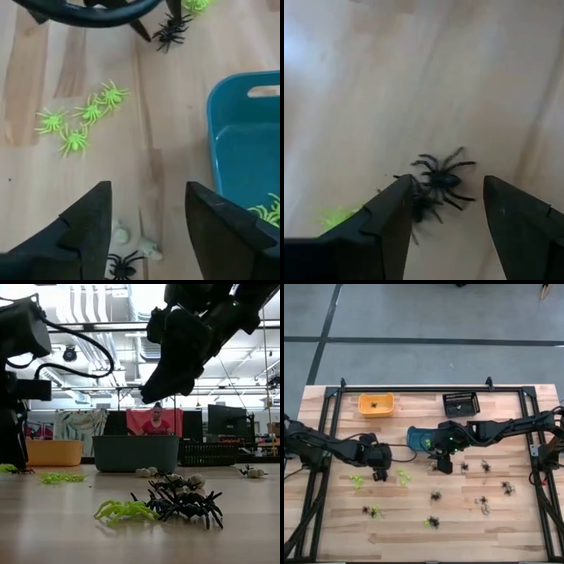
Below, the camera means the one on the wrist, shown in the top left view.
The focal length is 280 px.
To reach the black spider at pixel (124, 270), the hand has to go left.
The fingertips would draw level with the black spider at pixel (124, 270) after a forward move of 6.0 cm.
